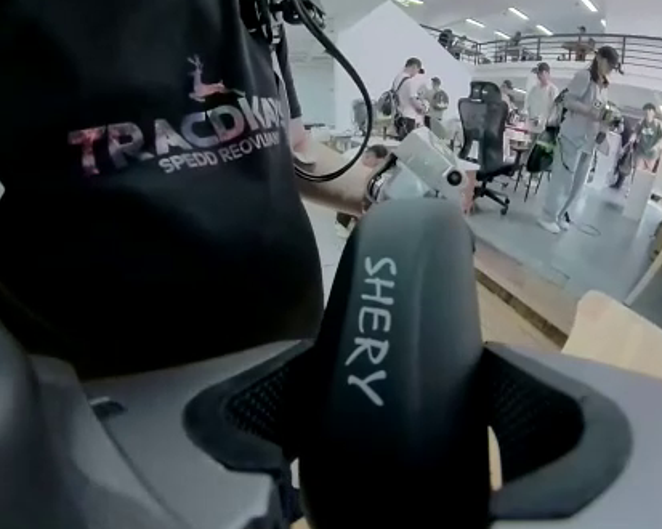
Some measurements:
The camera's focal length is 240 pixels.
range offset pixel [488, 281] behind the case at [395, 382] ... 1.251 metres.
pixel [273, 401]-to-pixel [523, 244] depth gap ... 1.400 metres.
pixel [393, 281] distance to camera ... 0.097 metres.
excess range of pixel [497, 334] relative to pixel [377, 319] ... 0.991 metres.
